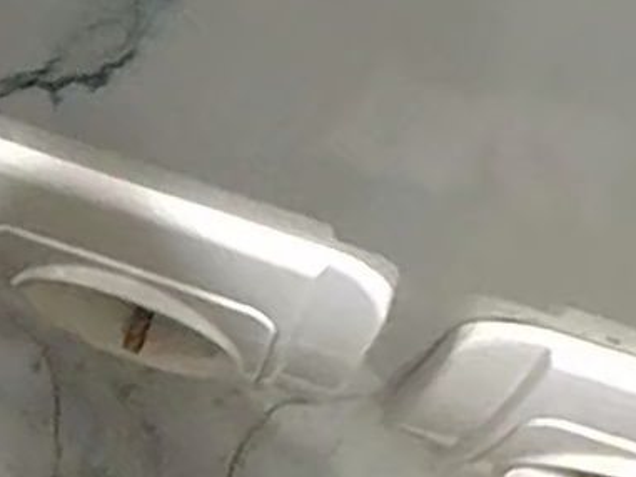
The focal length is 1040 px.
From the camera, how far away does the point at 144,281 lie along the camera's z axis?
0.163m

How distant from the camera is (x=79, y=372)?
0.642 m

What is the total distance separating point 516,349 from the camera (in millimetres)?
157

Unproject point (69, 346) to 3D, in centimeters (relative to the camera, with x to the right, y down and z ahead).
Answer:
(-15.6, 6.8, 64.3)

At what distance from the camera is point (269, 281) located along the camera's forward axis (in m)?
0.156

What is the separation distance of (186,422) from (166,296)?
499 millimetres

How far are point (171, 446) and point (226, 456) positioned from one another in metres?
0.035

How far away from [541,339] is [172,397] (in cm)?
51.7

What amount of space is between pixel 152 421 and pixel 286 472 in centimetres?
8.9

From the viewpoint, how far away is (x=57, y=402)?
640mm

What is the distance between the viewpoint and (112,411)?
643 millimetres

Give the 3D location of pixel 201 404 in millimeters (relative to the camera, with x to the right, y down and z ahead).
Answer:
(-74, 105, 654)

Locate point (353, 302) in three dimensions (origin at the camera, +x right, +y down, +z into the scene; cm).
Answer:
(0.5, 1.0, 15.8)

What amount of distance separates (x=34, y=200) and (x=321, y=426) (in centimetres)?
51.9

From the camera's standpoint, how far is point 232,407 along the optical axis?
2.152ft

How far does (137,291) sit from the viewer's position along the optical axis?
0.166 m

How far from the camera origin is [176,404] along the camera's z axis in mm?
650

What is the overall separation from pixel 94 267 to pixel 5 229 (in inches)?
0.62
